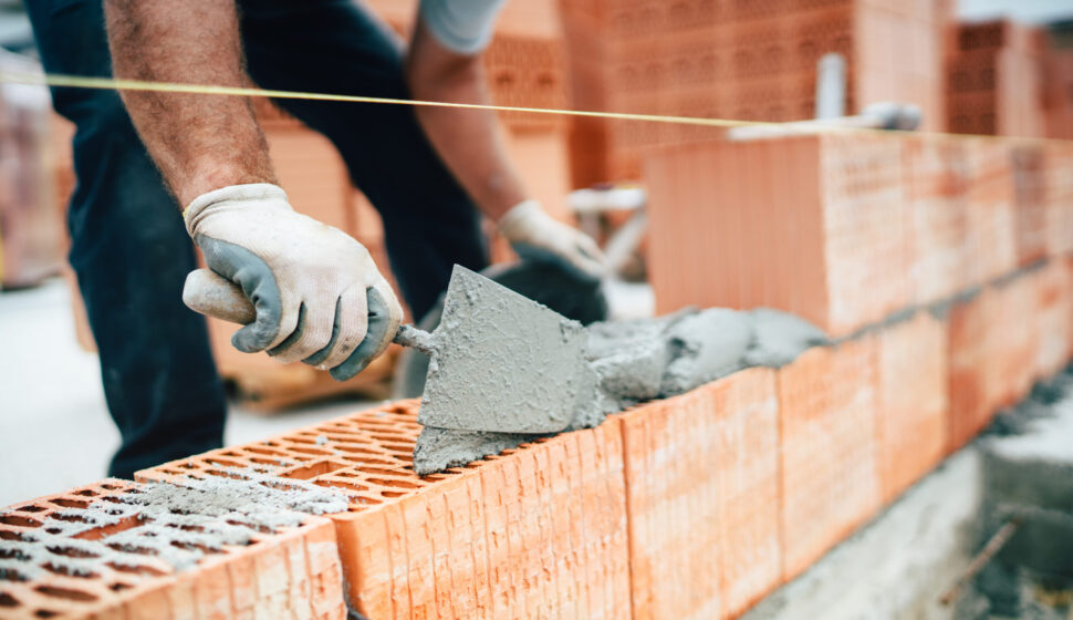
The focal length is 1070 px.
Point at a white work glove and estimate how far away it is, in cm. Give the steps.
Location: (292, 279)
Endpoints: (193, 202), (381, 352)
Span in the image = sqrt((381 - 193)^2 + (352 - 202)^2) = 241 px
Physical span ≈ 18.0 cm
Distance = focal length * physical span / span in the image = 1070 * 18.0 / 241 = 79.9 cm
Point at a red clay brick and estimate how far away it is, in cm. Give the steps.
Location: (782, 228)
Endpoints: (652, 221), (906, 233)
Span in the image = sqrt((906 - 652)^2 + (233 - 221)^2) = 254 px
Physical span ≈ 31.2 cm
Distance = focal length * physical span / span in the image = 1070 * 31.2 / 254 = 131.4 cm
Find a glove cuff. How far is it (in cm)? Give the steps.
Location: (231, 198)
Endpoints: (183, 213), (282, 188)
Span in the image = sqrt((282 - 183)^2 + (213 - 188)^2) = 102 px
Physical span ≈ 7.9 cm
Distance = focal length * physical span / span in the image = 1070 * 7.9 / 102 = 82.9 cm
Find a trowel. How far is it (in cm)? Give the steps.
Location: (472, 354)
Endpoints: (187, 285), (589, 388)
Span in the image = sqrt((589 - 187)^2 + (388 - 285)^2) = 415 px
Physical span ≈ 33.4 cm
Distance = focal length * physical span / span in the image = 1070 * 33.4 / 415 = 86.1 cm
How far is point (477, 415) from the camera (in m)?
0.85
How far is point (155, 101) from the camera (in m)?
0.84
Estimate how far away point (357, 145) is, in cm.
127.4
